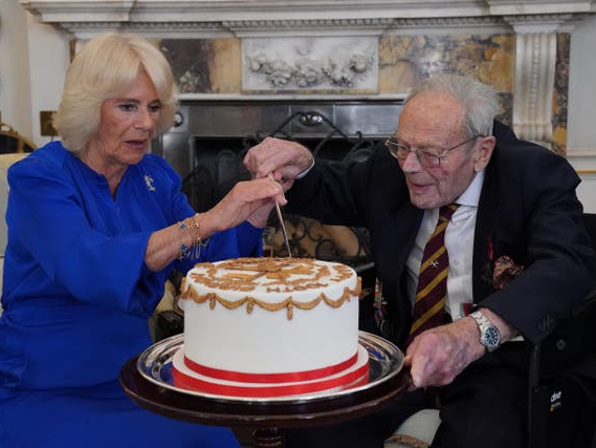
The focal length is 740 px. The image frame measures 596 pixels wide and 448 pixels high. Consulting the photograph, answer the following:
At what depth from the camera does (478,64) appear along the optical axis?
3.77 m

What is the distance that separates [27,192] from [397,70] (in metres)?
2.62

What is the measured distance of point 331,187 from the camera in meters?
2.07

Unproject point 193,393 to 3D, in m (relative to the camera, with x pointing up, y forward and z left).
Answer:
(-0.26, 1.15, 0.16)

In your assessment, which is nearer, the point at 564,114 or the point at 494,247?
the point at 494,247

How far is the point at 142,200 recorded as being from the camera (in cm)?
181

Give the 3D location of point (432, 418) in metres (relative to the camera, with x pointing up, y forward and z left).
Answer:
(-0.45, 1.71, -0.31)

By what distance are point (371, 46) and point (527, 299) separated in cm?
253

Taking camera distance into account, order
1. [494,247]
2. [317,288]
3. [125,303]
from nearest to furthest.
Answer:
[317,288], [125,303], [494,247]

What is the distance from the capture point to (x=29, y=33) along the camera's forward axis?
13.2ft

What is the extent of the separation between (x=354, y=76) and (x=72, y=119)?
7.71ft

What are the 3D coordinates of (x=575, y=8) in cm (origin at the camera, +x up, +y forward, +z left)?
(103, 355, -134)

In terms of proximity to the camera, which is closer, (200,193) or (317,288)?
(317,288)

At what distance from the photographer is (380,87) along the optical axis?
385cm

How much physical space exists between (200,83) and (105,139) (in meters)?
2.30

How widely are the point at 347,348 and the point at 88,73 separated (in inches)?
35.6

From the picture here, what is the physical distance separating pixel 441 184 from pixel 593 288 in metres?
0.42

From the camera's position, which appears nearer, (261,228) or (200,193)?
(261,228)

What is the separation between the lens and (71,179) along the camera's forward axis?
1.64 metres

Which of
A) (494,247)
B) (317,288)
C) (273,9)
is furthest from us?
(273,9)

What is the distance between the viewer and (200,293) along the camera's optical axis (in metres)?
1.19

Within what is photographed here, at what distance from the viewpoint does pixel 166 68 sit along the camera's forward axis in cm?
176

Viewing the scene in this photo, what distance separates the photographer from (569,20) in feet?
12.0
